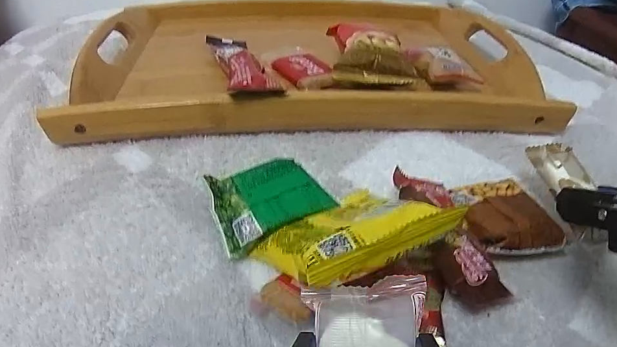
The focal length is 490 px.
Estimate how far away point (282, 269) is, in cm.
22.1
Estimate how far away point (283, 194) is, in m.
0.240
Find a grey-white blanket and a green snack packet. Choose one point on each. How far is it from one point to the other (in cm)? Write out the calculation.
Grey-white blanket: pixel (21, 271), depth ≈ 20.3 cm
Green snack packet: pixel (269, 195), depth ≈ 23.8 cm
Offset in the image plane ≈ 13.7 cm
Depth offset = 23.8 − 20.3 = 3.5 cm
Distance = √(offset in the image plane² + depth offset²) = √(13.7² + 3.5²) = 14.1 cm
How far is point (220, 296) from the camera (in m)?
0.214
